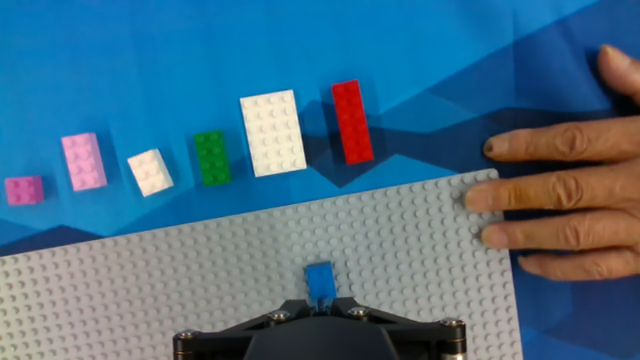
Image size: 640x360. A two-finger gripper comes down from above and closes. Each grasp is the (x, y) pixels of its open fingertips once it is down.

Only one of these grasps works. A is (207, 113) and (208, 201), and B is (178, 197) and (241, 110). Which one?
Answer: A

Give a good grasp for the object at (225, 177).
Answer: [[184, 162], [244, 153]]

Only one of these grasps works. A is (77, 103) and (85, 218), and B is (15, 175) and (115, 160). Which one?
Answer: A

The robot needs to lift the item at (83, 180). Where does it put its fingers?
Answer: [[54, 167], [117, 157]]

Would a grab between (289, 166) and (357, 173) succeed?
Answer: No

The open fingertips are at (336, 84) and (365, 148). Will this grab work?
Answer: No

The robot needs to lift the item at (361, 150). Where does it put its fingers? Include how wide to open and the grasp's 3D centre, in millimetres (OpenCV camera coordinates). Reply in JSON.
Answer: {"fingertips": [[321, 129], [381, 116]], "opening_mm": 39, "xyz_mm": [18, -41, 292]}

